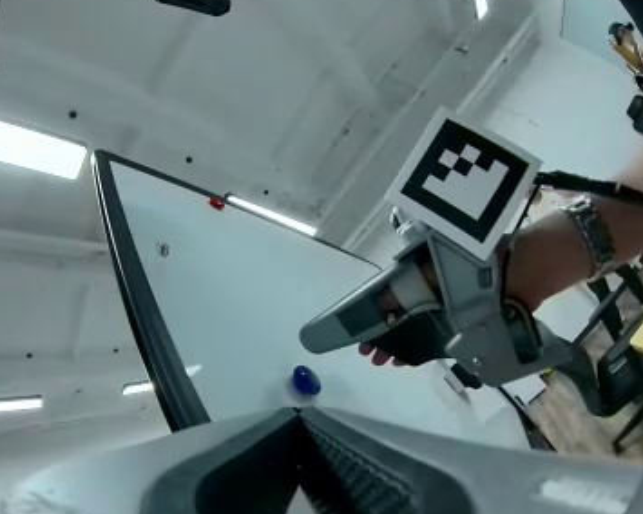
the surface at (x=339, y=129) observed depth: 3.33 metres
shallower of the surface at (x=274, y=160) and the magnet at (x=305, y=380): the magnet at (x=305, y=380)
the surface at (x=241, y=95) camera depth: 2.29 metres
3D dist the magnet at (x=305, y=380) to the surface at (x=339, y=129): 3.57 metres
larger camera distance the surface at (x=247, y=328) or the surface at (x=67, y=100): the surface at (x=67, y=100)
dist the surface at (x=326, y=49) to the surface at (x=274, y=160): 1.32 metres
